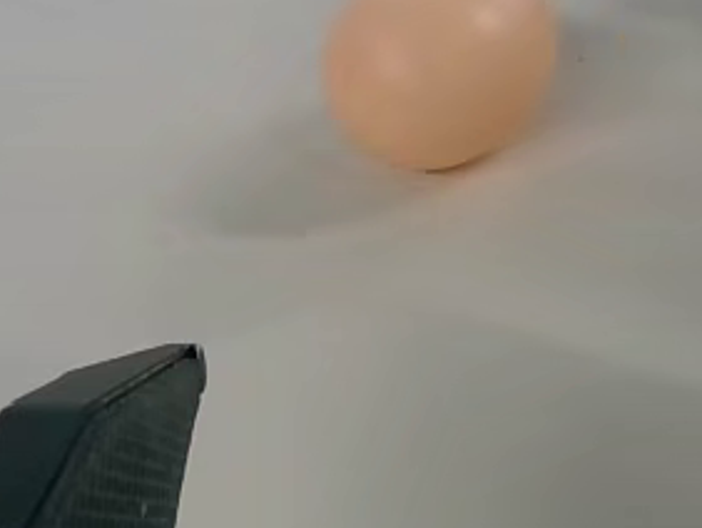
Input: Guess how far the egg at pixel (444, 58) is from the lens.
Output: About 18.4 centimetres from the camera.
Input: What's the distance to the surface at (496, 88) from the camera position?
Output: Its depth is about 18.7 centimetres.
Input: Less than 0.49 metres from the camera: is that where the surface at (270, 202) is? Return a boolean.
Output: True
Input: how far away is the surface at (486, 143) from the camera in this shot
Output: I'd estimate 19.6 centimetres.
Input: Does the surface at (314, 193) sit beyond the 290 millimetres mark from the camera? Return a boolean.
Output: False
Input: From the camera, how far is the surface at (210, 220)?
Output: Maybe 20.9 centimetres.
